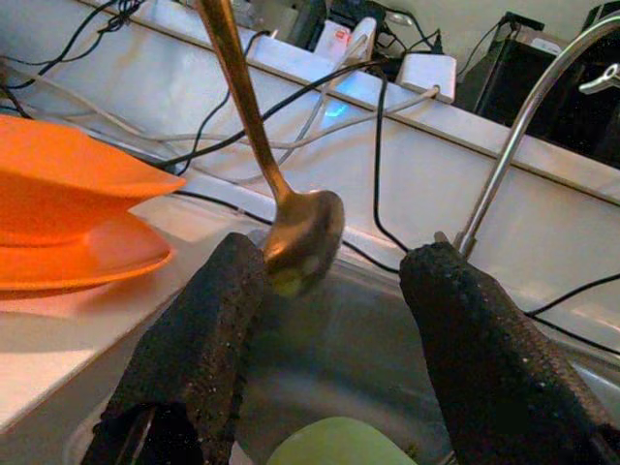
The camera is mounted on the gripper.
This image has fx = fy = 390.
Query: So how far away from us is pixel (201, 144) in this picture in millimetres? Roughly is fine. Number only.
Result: 555
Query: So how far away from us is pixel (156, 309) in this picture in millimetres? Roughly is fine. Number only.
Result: 238
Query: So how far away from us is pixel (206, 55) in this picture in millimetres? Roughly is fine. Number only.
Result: 545
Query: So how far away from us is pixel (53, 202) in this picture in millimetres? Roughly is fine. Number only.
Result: 211
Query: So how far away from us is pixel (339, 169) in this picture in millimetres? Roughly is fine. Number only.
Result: 558
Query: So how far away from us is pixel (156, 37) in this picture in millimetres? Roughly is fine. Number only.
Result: 547
